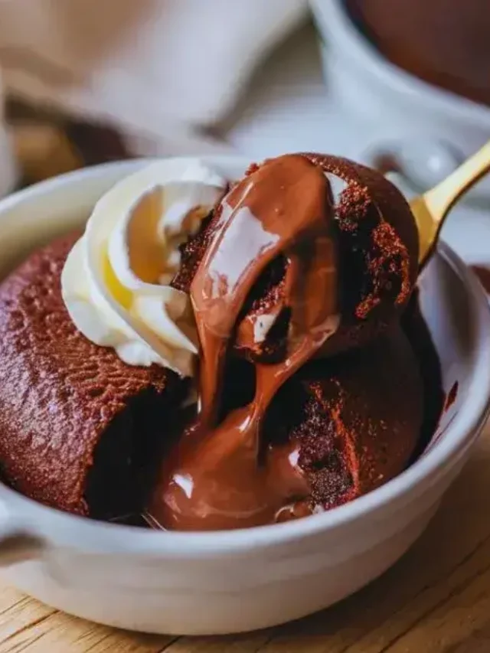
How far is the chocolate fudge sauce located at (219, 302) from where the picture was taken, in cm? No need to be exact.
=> Around 32 cm.
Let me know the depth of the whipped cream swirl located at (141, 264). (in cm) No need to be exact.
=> Around 34 cm.
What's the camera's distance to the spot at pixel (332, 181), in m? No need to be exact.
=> Around 0.32 m.
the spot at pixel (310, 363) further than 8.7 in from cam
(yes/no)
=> Yes.
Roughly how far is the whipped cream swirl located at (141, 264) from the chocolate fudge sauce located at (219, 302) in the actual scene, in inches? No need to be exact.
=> Around 1 in.
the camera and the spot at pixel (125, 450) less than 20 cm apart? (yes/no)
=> No.
